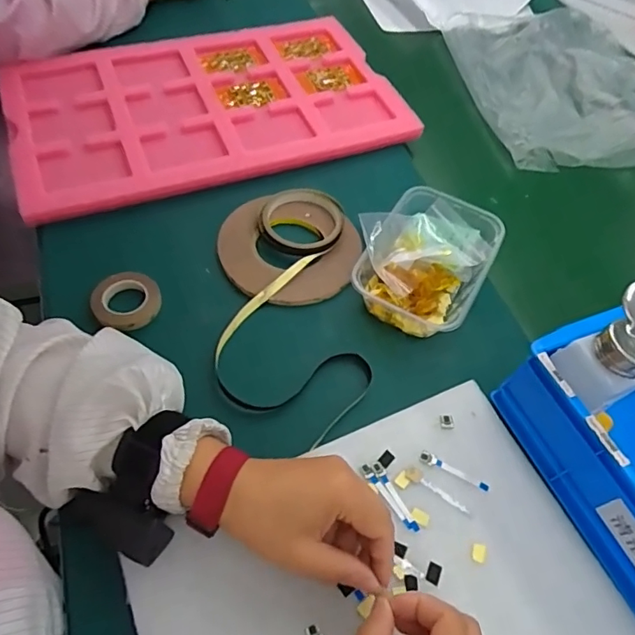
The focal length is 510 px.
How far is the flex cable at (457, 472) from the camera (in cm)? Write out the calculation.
Endpoints: (420, 454), (489, 489)
Physical span ~ 6.5 cm
Span in the image = sqrt((489 - 420)**2 + (489 - 454)**2) = 77 px
Distance = focal length * physical span / span in the image = 510 * 6.5 / 77 = 43.1 cm
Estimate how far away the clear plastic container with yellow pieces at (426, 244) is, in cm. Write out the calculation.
Endpoints: (447, 194), (385, 322)
Physical span ~ 14.8 cm
Span in the image = sqrt((447 - 385)**2 + (322 - 194)**2) = 142 px
Distance = focal length * physical span / span in the image = 510 * 14.8 / 142 = 53.2 cm
